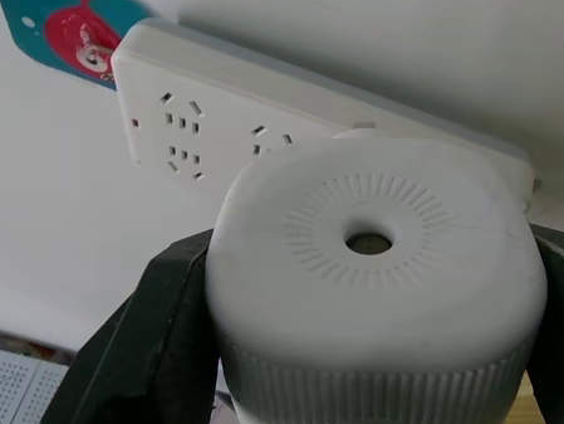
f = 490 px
> Estimate the camera's range to pixel 295,360. I need it in m. Digits only.
0.070
> Pixel 445,266 is how far from the camera in m? Digits only.
0.076
> 0.1 meters — is pixel 484,362 closer than that to the camera?
yes
> What is the distance between the camera and pixel 209,160 in m? Digits only.
0.234
> I want to know how far pixel 338,414 is from the camera. I need it in m. Digits only.
0.073
> quick q: pixel 162,98 under 0.38 meters from the cam?
yes
> Does pixel 520,357 sit beyond the 0.1 meters mark from the camera?
no
> How far from pixel 445,266 is pixel 209,160 in m? Digits only.
0.172
